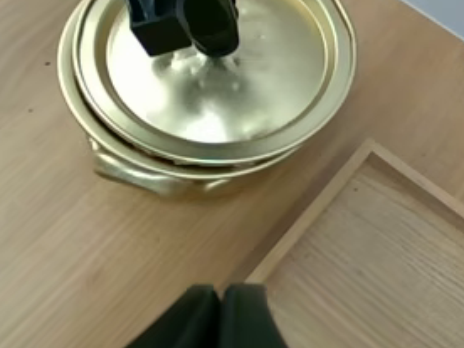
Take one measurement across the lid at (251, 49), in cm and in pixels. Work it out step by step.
Real size ≈ 16.9 cm
Edges: (86, 99), (348, 20)
Apparent size = √((348 - 86)² + (99 - 20)²) = 274 px
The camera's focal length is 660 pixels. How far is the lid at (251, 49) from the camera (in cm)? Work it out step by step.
Distance = focal length × real size / apparent size = 660 × 16.9 / 274 = 40.7 cm
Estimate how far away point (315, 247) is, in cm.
41.0
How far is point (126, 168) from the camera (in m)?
0.36
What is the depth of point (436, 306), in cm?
40.2
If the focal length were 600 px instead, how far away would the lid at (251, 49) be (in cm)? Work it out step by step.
Distance = focal length × real size / apparent size = 600 × 16.9 / 274 = 37.0 cm
